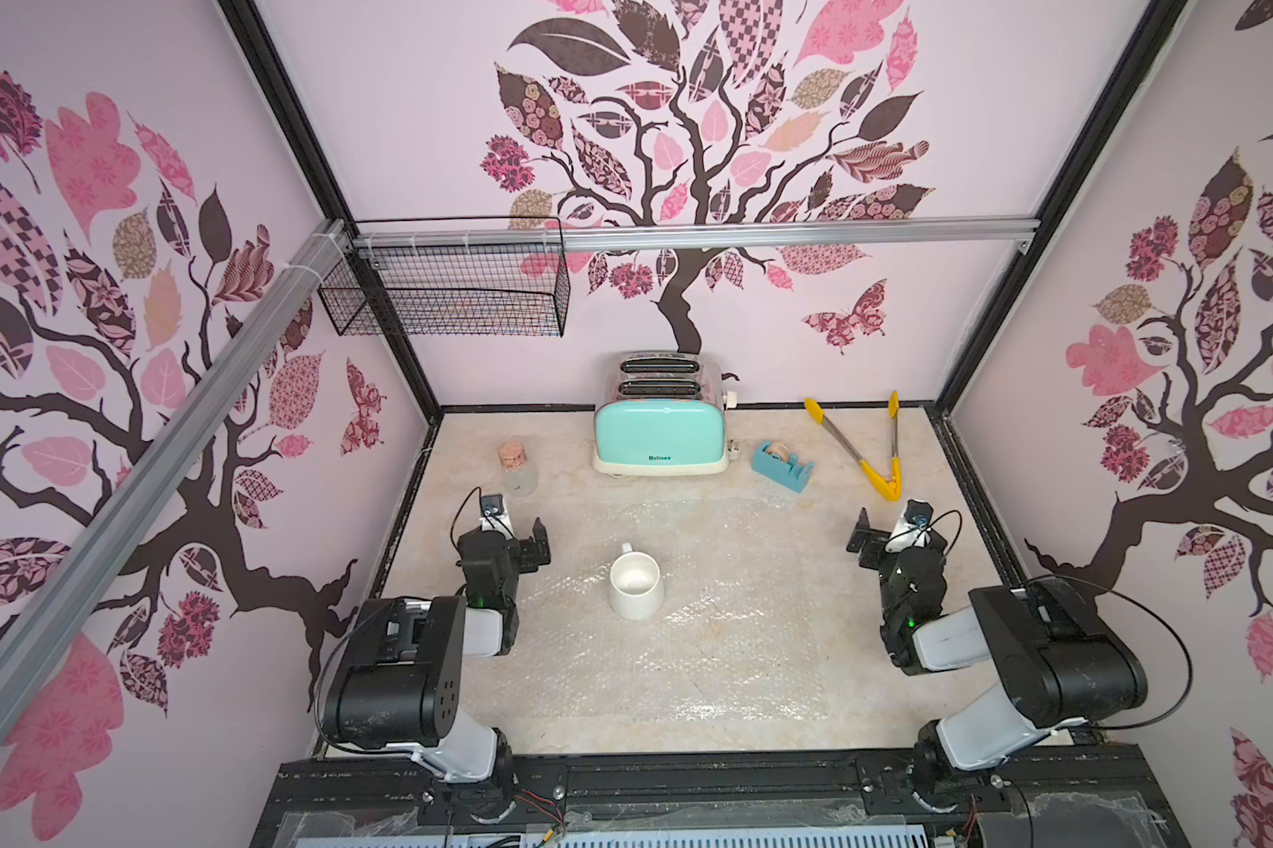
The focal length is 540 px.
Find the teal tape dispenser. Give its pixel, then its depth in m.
(775, 462), 1.072 m
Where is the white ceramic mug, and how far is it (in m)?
(636, 591), 0.857 m
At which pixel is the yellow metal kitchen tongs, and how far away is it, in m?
(892, 487), 1.060 m
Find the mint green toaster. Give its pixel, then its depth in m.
(663, 412), 0.983 m
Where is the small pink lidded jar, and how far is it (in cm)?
(520, 481), 107.7 cm
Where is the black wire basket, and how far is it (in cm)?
(432, 268), 93.8 cm
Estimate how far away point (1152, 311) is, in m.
0.75
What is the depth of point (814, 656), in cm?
87.4
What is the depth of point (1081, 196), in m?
0.88
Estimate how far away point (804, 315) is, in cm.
112.0
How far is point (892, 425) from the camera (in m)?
1.18
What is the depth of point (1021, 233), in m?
0.94
